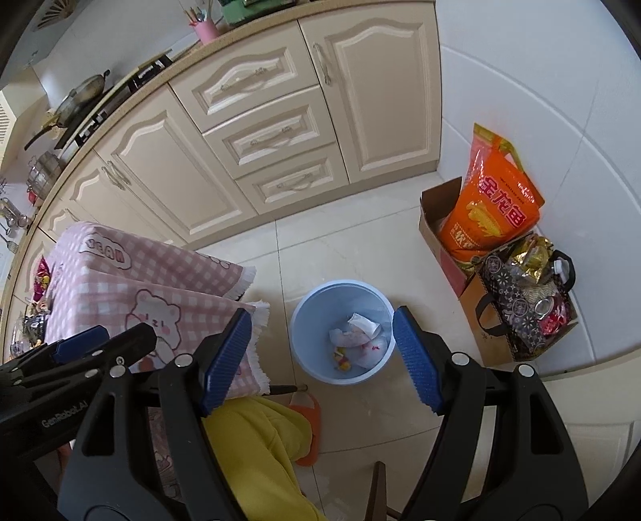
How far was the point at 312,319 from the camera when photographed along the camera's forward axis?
2.059 feet

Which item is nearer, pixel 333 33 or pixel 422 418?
pixel 333 33

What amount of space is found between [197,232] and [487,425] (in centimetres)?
135.1

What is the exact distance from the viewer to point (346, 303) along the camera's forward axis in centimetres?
66.9

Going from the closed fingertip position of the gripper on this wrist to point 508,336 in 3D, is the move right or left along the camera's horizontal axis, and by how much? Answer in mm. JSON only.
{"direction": "right", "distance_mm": 392}

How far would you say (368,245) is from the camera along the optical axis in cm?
90.9

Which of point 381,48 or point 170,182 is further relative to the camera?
point 170,182

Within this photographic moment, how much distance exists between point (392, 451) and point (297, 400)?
1.099 ft

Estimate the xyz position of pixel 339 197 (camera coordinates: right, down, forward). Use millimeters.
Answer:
(72, -207, 1035)

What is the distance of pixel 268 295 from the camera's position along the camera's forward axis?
3.006 ft

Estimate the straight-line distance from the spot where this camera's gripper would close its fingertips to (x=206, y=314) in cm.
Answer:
23.6

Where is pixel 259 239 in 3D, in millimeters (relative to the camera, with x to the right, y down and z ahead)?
(-276, -32, 1067)

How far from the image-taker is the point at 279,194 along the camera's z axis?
0.953 meters

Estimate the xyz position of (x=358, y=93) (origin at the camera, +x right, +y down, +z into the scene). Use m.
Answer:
(0.111, -0.471, 0.656)

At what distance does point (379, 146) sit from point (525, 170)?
1.740ft

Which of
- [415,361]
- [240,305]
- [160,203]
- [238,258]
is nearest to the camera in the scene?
[415,361]

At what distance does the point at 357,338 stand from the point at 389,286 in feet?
0.700

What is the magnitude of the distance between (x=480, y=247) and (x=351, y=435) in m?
0.672

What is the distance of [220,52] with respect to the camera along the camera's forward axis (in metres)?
0.467

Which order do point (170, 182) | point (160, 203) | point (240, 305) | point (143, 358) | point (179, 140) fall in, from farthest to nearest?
1. point (160, 203)
2. point (170, 182)
3. point (179, 140)
4. point (240, 305)
5. point (143, 358)

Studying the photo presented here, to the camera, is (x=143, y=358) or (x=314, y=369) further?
(x=314, y=369)

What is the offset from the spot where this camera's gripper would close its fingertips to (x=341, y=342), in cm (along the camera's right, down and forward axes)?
(5.7, 25.5, 58.4)

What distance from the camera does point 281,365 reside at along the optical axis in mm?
759

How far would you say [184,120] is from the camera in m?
0.604

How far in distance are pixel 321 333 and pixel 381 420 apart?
330 mm

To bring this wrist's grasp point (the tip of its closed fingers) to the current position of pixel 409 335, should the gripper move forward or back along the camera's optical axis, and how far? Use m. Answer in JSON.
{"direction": "back", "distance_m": 0.036}

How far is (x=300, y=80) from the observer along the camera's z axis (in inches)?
23.38
